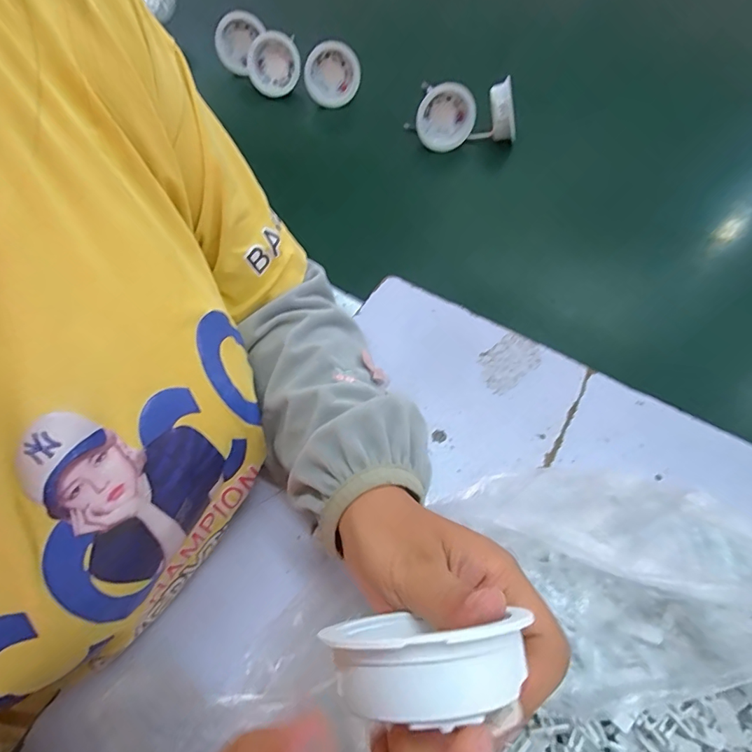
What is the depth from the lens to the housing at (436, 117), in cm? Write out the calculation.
Edges: (463, 85), (427, 149)
Real span parallel to the image plane ≈ 9.5 cm
Span in the image = √((463 − 427)² + (149 − 85)²) = 73 px
Focal length ≈ 470 px
Depth = focal length × real span ÷ span in the image = 470 × 9.5 ÷ 73 = 61.2 cm
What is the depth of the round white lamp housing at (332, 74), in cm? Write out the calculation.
Edges: (332, 40), (332, 109)
Real span parallel to the image plane ≈ 9.5 cm
Span in the image = 109 − 40 = 69 px
Depth = focal length × real span ÷ span in the image = 470 × 9.5 ÷ 69 = 64.7 cm
